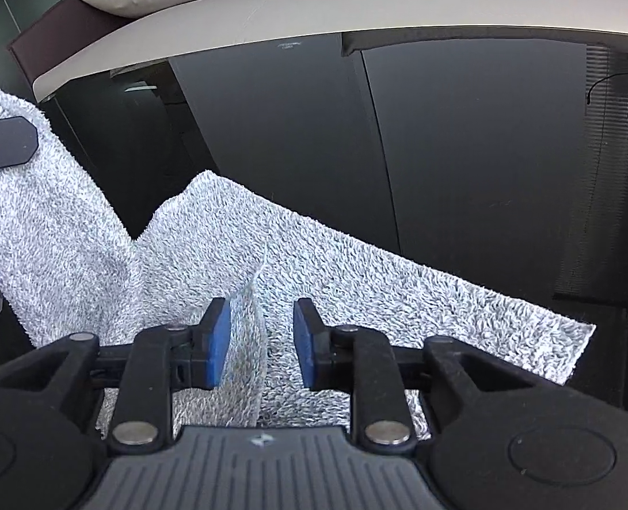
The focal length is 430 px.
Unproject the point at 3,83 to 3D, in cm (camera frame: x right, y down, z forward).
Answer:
(-216.8, -117.3, 224.8)

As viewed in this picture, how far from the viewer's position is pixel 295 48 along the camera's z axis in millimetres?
489

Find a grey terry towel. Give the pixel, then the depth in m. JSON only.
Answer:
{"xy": [323, 258], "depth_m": 0.228}

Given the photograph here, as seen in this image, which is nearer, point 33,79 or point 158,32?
point 158,32

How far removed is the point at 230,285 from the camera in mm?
233

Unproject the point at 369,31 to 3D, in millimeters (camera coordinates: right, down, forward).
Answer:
(74, -267, 468)

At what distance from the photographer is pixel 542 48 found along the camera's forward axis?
13.45 inches

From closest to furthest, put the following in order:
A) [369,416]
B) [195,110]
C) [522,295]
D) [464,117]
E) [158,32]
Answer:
1. [369,416]
2. [522,295]
3. [464,117]
4. [195,110]
5. [158,32]

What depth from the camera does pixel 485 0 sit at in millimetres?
558

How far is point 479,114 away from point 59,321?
29.8 centimetres

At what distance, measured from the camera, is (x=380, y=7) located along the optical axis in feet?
2.054

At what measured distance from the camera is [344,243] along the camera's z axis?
0.760ft

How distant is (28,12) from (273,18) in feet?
9.317

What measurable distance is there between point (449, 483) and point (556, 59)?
40.1 centimetres

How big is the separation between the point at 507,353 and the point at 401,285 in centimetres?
6.3

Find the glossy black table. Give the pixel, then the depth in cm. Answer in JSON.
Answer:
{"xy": [497, 132], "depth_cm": 27.2}

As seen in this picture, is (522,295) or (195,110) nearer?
(522,295)

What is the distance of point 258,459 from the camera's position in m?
0.055

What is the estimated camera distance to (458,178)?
250 millimetres
